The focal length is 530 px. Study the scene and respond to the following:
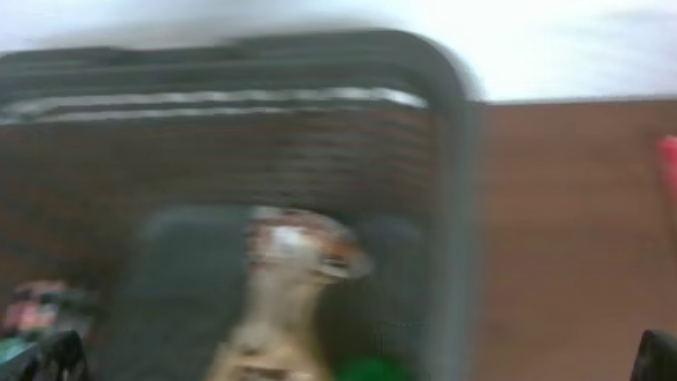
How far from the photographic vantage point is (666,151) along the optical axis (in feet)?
1.691

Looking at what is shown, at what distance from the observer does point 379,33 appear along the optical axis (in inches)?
13.83

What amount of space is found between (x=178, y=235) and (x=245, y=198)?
104 millimetres

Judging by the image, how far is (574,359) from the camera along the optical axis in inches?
18.92

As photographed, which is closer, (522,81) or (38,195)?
(38,195)

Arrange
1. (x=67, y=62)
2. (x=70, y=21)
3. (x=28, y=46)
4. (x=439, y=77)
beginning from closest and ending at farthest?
1. (x=439, y=77)
2. (x=67, y=62)
3. (x=70, y=21)
4. (x=28, y=46)

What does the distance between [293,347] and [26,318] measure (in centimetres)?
23.4

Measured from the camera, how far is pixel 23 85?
0.432m

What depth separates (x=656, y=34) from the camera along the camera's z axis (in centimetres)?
47.4

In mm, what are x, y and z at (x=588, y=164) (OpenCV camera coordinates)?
(269, -28, 550)

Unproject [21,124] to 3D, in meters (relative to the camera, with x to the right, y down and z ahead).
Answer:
(-0.269, -0.057, 0.456)

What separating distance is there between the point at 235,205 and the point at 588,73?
1.338 feet

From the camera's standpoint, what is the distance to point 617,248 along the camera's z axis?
0.508 meters

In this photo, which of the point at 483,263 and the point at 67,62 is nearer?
the point at 67,62

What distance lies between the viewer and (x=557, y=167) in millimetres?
558

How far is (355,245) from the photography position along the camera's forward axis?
55.3 cm

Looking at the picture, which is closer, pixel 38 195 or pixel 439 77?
pixel 439 77

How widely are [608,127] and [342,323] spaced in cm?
35.6

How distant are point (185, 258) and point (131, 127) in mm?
194

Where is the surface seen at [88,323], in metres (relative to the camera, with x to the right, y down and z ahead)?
(-0.254, 0.135, 0.553)

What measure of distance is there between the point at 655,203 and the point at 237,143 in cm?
41.5

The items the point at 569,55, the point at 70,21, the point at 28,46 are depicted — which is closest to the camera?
the point at 569,55

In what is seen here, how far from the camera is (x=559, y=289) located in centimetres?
50.9
